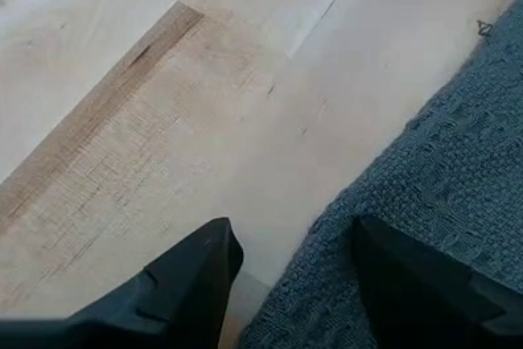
pointing at the cloth at 522,179: required horizontal and vertical move
[A] left by 66 millimeters; up by 10 millimeters
[B] right by 66 millimeters; up by 10 millimeters
=> [B] right by 66 millimeters; up by 10 millimeters
How far is it, along the gripper's heading, from the fingertips to the cloth at 522,179? Roughly is fine.
=> 17 millimeters
